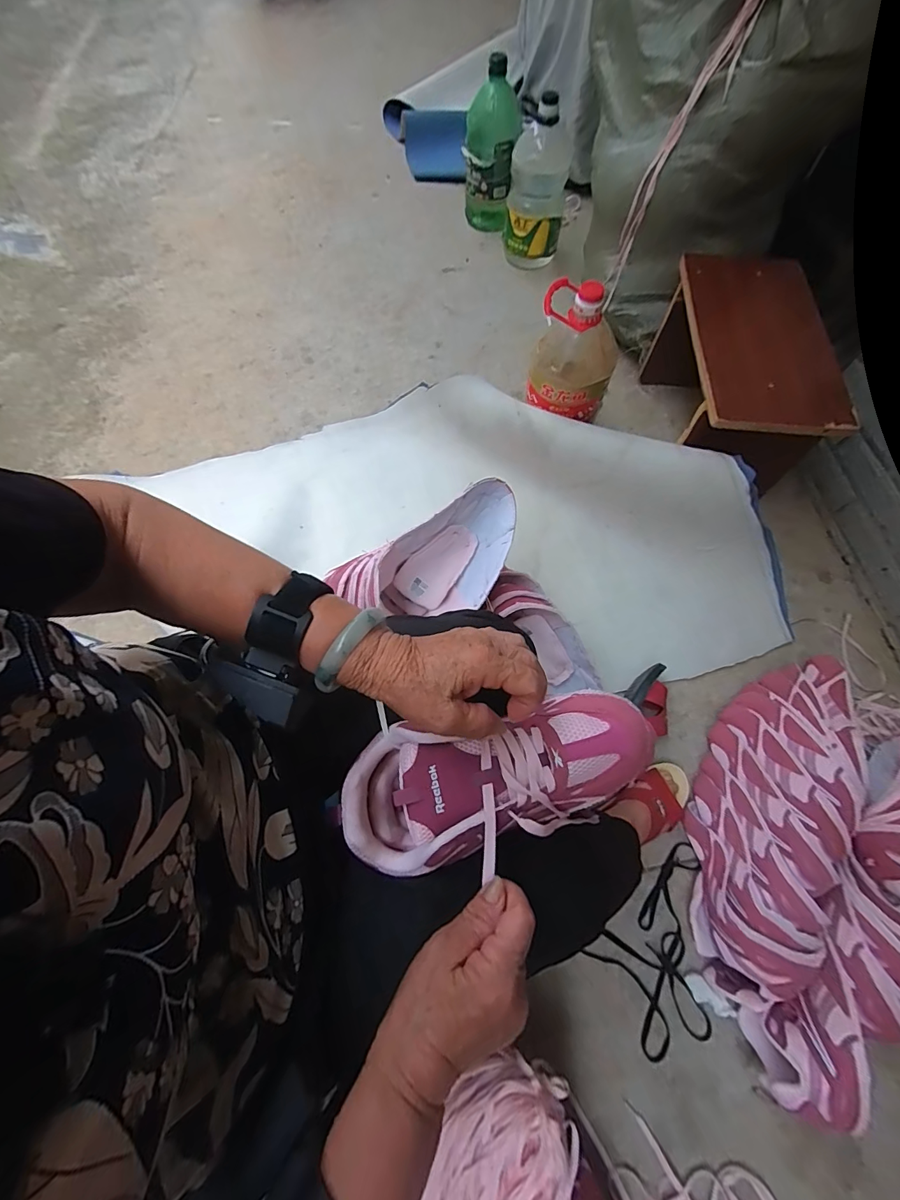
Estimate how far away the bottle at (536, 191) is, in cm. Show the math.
Endpoints: (549, 90), (527, 269)
Actual span: about 50.3 cm
Span in the image = sqrt((549 - 527)^2 + (269 - 90)^2) = 180 px
Focal length: about 430 px
Distance from the camera = focal length * actual span / span in the image = 430 * 50.3 / 180 = 120.2 cm
